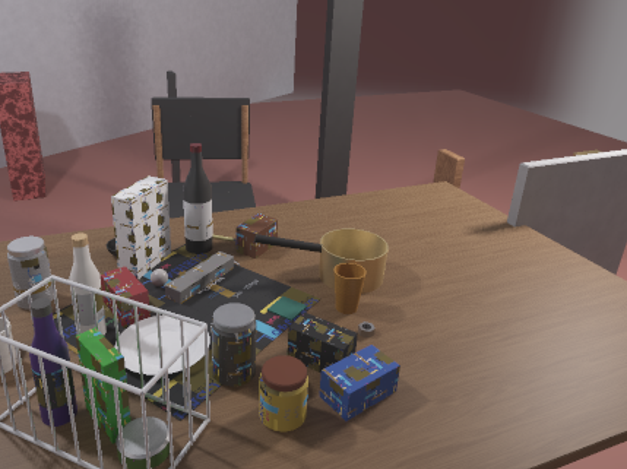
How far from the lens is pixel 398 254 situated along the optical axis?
5.047 feet

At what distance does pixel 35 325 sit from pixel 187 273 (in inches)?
19.25

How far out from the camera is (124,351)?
42.40 inches

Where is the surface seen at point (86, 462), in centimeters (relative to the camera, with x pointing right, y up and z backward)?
(-35.7, -35.9, -85.0)

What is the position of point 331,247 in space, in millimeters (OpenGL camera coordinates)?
(46, -35, -1451)

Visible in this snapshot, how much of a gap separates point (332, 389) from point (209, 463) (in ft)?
0.805

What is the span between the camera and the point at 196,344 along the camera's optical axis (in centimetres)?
111.7

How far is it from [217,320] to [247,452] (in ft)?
0.736

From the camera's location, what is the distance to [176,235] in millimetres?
1557

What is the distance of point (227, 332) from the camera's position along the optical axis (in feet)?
3.188

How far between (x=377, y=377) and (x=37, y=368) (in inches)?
22.77

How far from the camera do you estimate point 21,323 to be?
1151 mm

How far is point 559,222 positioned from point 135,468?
1519mm

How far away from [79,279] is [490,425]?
814 mm

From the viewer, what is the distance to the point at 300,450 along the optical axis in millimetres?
916

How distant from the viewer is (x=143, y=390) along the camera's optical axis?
723 millimetres

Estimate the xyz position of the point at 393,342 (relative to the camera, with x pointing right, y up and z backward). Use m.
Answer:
(0.171, -0.231, -1.188)

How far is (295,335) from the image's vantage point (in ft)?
3.543
